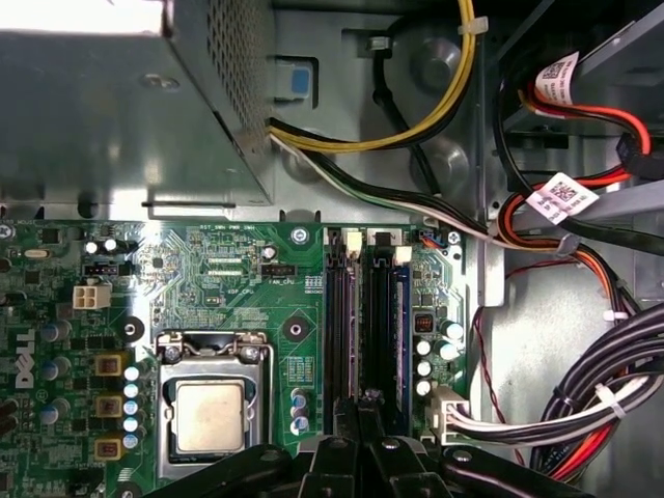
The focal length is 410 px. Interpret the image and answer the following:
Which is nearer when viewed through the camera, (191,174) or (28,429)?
(191,174)

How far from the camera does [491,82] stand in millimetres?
204

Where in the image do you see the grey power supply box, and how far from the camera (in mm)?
[125, 113], 77 mm

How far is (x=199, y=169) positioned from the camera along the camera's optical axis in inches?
4.94

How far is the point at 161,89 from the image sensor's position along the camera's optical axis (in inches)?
2.59

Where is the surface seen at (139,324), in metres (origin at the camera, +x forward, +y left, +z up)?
(0.186, 0.087, -0.032)

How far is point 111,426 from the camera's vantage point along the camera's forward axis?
0.601ft

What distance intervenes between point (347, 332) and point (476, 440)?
6.8cm

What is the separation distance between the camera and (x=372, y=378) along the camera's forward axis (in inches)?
7.21

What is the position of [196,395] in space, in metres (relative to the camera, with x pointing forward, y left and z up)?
(0.182, 0.060, -0.063)

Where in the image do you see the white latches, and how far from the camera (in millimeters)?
(353, 241), 183 millimeters

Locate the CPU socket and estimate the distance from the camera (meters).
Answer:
(211, 411), 0.182 meters

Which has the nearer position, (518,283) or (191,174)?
(191,174)

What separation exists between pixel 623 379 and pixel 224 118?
15.6 cm

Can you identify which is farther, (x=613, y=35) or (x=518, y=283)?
(x=518, y=283)

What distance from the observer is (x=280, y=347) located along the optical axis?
19.0cm

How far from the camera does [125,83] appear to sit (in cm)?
6.4

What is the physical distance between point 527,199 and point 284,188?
0.362 ft

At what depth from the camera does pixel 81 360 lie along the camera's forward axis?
0.606 feet

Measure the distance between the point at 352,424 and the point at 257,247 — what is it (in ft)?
0.313
